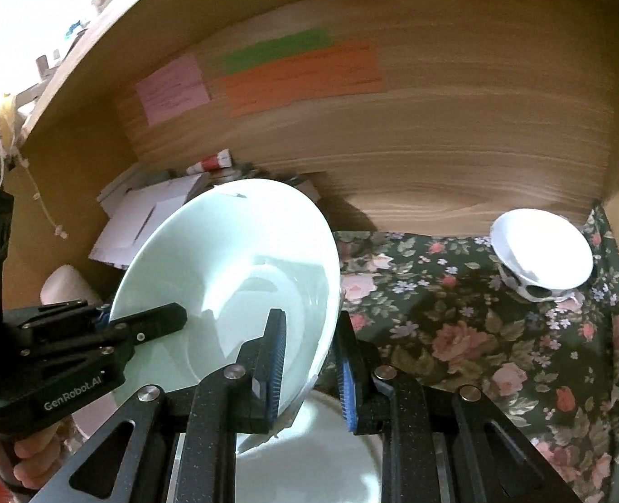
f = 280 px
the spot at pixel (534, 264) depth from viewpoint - 0.273 meters
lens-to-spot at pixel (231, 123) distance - 0.361 meters
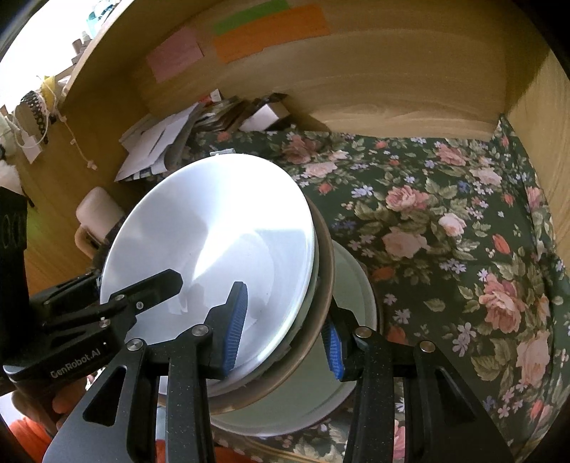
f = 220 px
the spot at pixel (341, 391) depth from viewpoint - 0.116 meters
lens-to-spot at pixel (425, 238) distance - 0.195 meters
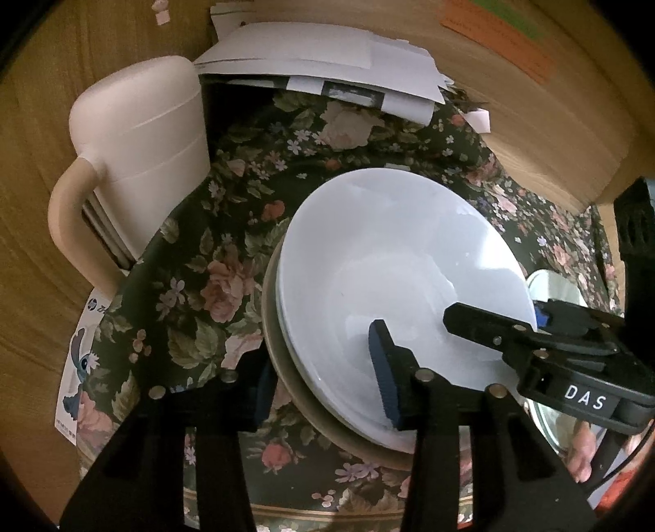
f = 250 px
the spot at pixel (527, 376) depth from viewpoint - 0.070 meters
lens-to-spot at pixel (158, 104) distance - 0.076 meters
